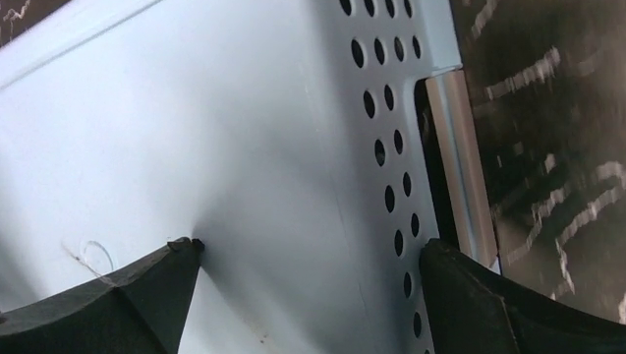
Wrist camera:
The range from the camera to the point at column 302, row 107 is 4.5 in.
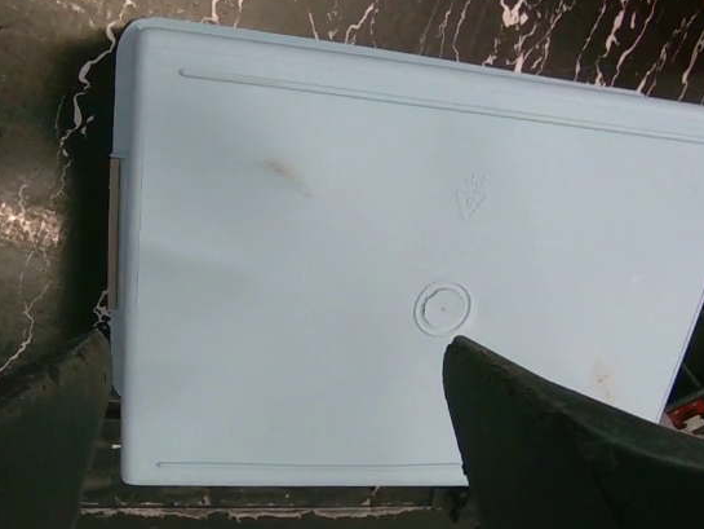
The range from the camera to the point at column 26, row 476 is 3.6 in.
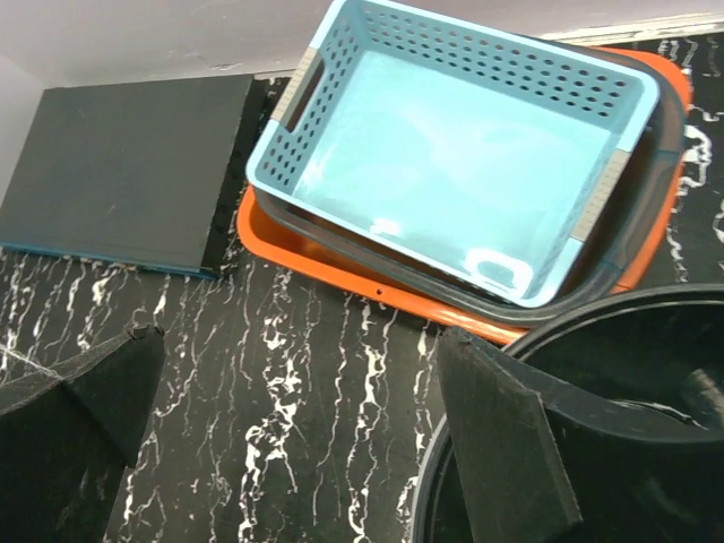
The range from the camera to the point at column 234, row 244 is 25.9 in.
